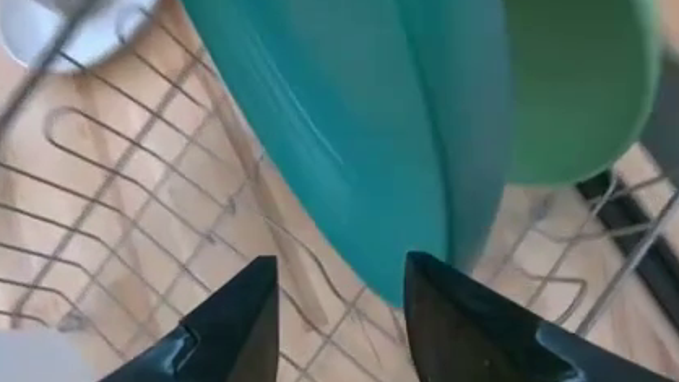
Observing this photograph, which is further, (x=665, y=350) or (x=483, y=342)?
(x=665, y=350)

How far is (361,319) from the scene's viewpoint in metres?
0.376

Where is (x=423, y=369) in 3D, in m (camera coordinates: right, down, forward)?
(0.015, 0.032, 0.096)

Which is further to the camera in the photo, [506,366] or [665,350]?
[665,350]

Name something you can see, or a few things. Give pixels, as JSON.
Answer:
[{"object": "light green plate", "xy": [582, 34]}]

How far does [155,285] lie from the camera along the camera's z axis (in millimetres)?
422

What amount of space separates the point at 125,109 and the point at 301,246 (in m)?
0.216

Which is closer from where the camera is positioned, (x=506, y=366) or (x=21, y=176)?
(x=506, y=366)

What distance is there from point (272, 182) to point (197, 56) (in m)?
0.144

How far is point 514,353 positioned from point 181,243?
389mm

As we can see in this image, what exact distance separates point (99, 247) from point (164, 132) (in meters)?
0.115

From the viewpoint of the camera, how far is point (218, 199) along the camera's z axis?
426mm

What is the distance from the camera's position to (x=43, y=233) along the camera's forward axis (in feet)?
1.512

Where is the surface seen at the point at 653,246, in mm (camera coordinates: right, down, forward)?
(191, 34, 340)

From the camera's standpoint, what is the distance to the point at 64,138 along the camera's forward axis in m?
0.481

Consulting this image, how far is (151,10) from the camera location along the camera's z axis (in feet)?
1.579

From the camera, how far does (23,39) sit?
51.0cm

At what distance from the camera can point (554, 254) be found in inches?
14.10
